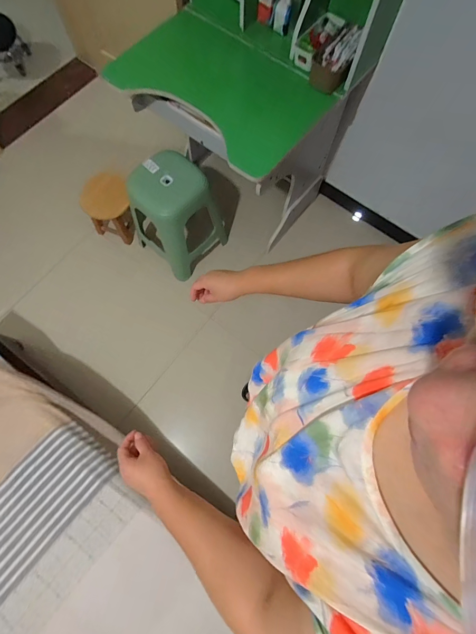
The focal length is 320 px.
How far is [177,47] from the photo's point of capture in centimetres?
104.8

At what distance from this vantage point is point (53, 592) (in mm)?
888

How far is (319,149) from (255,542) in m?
1.375

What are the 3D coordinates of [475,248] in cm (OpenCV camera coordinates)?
(17.4, -5.0, 23.5)

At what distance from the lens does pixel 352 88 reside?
1037 millimetres

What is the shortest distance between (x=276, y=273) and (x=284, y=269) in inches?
0.59

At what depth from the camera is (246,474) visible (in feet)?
1.569

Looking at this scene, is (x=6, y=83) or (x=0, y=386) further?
(x=6, y=83)

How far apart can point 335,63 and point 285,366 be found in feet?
3.492

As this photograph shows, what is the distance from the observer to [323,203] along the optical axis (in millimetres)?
1630

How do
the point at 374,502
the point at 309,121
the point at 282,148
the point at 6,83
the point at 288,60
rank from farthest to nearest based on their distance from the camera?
the point at 6,83 > the point at 282,148 > the point at 309,121 > the point at 288,60 > the point at 374,502

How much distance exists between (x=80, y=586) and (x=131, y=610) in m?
0.157

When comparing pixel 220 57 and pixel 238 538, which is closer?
pixel 238 538

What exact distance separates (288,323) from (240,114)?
85.0 cm

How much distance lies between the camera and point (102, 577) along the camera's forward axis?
893 millimetres

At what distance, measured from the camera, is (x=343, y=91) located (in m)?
1.028

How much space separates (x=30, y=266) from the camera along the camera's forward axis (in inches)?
70.69

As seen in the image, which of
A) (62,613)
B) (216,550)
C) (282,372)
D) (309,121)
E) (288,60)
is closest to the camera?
(282,372)

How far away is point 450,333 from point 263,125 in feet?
4.166

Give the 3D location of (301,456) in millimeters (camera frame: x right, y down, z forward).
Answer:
(59, 130, 297)

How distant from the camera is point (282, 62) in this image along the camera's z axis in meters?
1.017

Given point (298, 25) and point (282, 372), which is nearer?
point (282, 372)

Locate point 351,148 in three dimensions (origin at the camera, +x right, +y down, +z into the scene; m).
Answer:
(0.516, -0.769, 1.461)
